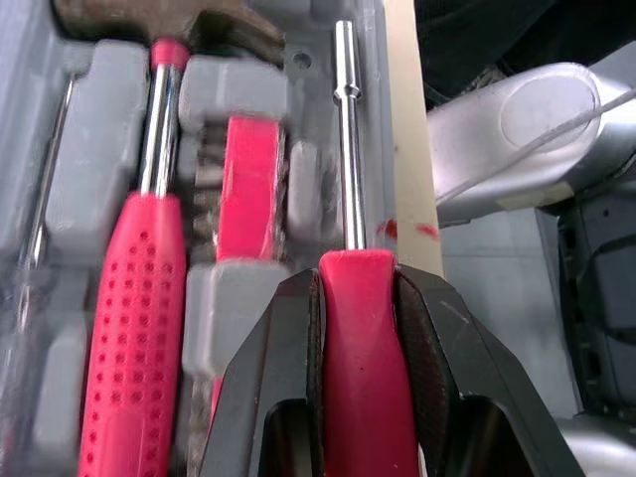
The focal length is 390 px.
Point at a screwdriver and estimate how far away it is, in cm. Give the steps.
Location: (135, 348)
Edges: (107, 256), (185, 264)
Apparent span = sqrt((185 - 107)^2 + (264 - 256)^2) = 78 px
Physical span: about 2.0 cm
Distance from the camera = focal length * physical span / apparent span = 390 * 2.0 / 78 = 10.0 cm
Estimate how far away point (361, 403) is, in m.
0.074
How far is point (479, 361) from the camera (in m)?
0.063
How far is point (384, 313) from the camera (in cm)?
8.3
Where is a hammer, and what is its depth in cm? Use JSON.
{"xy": [200, 24], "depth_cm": 12.8}
